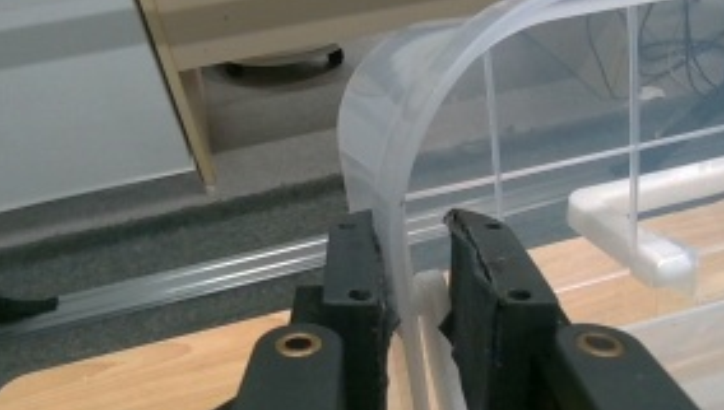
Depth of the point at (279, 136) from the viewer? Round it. 157 centimeters
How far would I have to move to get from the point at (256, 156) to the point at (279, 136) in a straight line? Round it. 10 centimeters
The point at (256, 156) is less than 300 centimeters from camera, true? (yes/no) yes
